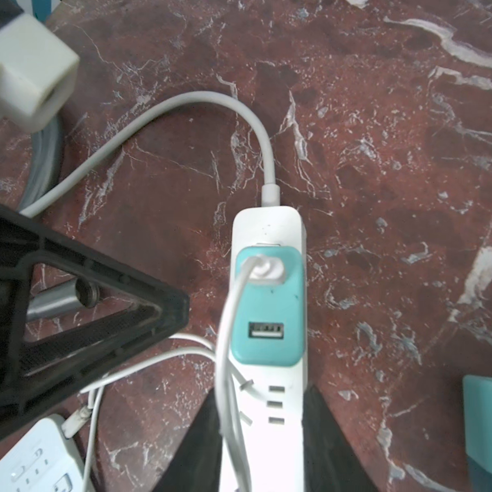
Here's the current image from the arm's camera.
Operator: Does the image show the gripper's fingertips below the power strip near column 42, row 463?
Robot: no
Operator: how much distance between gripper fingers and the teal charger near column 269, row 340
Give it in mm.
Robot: 19 mm
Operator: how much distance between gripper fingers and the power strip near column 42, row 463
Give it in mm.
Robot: 177 mm
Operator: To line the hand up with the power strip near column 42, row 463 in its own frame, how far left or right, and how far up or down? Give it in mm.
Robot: left 138 mm / down 106 mm
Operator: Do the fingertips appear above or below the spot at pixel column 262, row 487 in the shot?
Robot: above
